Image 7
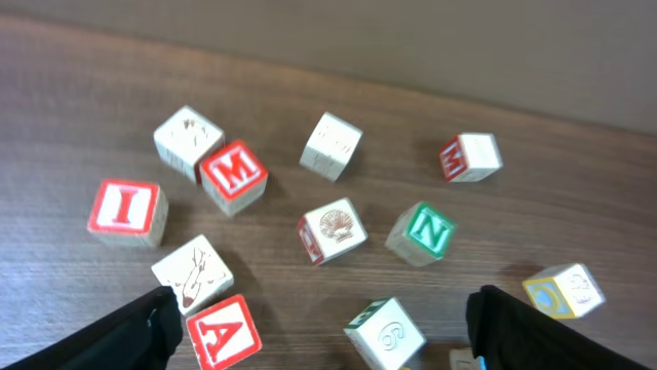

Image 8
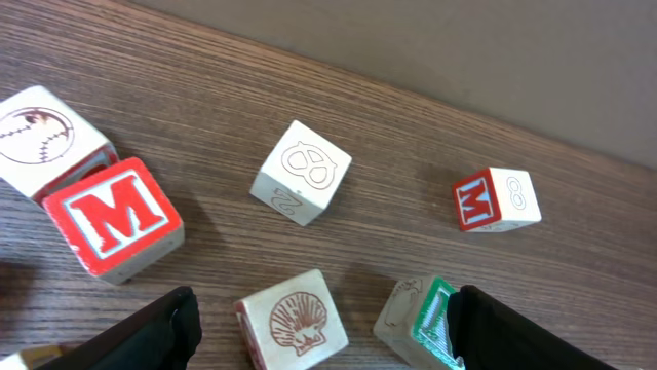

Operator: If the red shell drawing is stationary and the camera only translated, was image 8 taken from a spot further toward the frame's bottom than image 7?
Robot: no
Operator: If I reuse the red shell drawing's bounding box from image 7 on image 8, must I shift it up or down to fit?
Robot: down
